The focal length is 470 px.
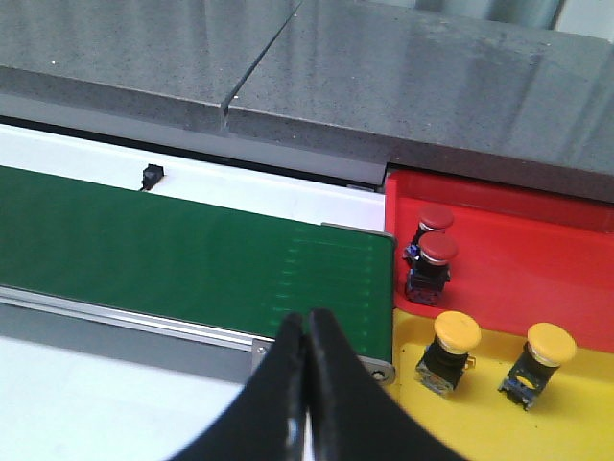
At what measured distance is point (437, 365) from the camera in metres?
0.406

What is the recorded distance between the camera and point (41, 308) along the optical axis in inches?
15.25

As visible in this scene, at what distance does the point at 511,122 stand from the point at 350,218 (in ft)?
0.881

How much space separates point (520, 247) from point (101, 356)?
1.598 ft

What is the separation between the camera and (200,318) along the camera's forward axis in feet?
1.244

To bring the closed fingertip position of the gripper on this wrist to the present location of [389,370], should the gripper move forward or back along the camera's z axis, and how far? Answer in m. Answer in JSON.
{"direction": "forward", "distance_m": 0.248}

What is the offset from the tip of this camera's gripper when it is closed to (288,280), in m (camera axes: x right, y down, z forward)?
(-0.017, 0.023, 0.303)

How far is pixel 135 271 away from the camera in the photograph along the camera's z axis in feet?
1.341

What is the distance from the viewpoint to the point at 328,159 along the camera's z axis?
643 millimetres

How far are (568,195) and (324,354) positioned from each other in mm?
625

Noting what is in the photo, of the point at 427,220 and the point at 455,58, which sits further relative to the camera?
the point at 455,58

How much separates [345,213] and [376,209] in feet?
0.144

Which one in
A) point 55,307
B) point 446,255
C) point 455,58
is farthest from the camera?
point 455,58

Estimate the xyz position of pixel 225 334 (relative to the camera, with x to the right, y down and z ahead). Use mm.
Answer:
(-62, 91, 374)

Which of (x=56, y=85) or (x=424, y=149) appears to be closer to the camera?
(x=424, y=149)

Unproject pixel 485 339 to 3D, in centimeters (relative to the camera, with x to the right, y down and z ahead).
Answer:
(17.2, 11.4, 45.0)

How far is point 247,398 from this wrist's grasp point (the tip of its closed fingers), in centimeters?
4.2

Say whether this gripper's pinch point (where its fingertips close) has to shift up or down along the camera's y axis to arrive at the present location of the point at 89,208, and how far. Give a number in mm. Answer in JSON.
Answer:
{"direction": "up", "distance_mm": 42}

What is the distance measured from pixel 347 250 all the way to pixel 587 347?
23.8 centimetres

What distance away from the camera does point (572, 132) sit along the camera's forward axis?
0.655 meters

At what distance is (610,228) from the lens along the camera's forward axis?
626 millimetres

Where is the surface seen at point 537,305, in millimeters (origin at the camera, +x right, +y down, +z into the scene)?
(253, 93, 515)

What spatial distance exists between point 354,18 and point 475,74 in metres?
0.302

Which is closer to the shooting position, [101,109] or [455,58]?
[101,109]

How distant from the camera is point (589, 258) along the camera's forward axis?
1.930 feet

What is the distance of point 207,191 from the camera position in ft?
2.040

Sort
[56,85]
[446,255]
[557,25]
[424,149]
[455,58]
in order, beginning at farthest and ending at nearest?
[557,25], [455,58], [56,85], [424,149], [446,255]
